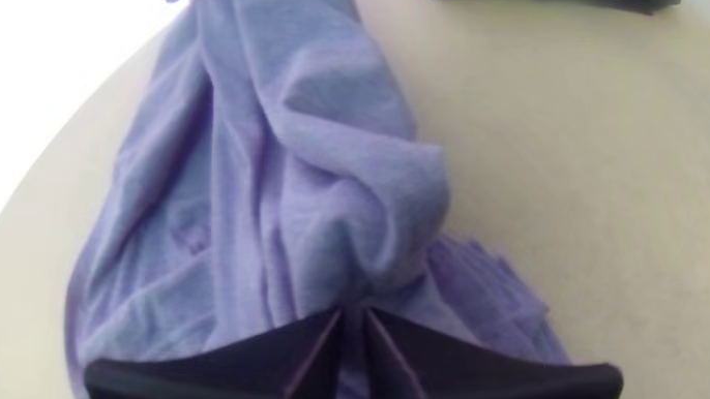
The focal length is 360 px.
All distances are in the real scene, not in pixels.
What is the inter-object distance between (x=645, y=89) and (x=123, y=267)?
1.401 ft

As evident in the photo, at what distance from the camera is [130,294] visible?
0.19 metres

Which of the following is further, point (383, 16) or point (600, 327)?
point (383, 16)

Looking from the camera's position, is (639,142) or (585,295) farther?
(639,142)

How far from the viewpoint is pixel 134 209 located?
0.21 meters

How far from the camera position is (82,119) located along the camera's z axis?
29.7 cm

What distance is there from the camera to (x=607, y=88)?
22.3cm

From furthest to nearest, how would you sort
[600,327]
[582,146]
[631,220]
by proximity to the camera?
[582,146], [631,220], [600,327]

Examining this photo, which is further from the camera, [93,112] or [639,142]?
[93,112]

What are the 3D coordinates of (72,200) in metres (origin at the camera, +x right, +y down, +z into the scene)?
(-0.256, -0.005, 0.250)

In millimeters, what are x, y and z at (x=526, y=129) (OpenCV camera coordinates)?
(113, -48, 215)

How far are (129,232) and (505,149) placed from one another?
254mm

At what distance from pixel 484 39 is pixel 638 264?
0.20 meters

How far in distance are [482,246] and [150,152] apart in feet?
0.71

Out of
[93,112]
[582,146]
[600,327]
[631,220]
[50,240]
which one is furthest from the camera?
[93,112]

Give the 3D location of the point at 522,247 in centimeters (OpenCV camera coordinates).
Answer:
(9.4, 2.6, 18.4)

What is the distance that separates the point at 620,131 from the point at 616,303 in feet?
0.42

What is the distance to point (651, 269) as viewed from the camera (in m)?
0.16

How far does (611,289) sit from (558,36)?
21.5 centimetres

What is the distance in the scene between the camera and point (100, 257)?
199 mm

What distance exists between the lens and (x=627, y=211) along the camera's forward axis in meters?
0.18

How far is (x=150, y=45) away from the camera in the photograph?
12.79 inches

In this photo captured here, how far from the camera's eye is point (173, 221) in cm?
20.9
